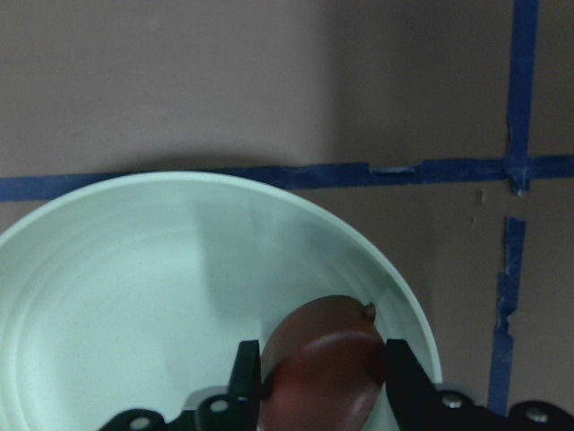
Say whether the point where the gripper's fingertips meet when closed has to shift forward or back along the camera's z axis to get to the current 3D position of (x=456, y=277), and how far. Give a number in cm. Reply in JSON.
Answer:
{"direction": "forward", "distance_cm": 2.3}

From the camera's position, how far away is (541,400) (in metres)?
0.199

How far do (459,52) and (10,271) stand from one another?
0.189m

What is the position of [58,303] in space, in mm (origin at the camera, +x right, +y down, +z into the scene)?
(-94, 35, 170)

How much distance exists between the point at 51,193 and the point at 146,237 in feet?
0.143

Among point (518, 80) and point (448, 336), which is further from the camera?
point (448, 336)

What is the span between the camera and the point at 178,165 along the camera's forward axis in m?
0.168

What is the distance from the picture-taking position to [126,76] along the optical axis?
0.525ft

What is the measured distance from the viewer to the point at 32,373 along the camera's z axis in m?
0.175

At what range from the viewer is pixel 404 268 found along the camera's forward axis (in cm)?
18.1

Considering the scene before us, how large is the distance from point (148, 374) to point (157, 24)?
0.472 feet

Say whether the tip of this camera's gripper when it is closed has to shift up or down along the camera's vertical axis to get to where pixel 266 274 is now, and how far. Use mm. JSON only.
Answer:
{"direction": "up", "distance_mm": 34}

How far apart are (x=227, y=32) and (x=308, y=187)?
6.7 centimetres

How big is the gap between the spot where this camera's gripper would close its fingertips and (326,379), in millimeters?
17

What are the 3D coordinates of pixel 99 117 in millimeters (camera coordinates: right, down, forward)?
(-75, -39, 163)

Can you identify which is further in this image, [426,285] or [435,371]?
[426,285]

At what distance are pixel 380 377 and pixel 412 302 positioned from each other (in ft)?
0.096

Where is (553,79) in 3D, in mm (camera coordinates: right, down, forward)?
(106, -55, 166)

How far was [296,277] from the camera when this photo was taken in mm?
173

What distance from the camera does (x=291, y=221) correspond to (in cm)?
16.0

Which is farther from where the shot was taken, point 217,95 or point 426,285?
point 426,285

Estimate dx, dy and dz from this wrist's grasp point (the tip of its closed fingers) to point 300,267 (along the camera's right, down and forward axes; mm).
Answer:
(-8, -37, 11)

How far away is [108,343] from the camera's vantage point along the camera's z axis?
177 mm

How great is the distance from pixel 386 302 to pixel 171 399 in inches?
4.10

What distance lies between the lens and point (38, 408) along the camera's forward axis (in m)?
0.178
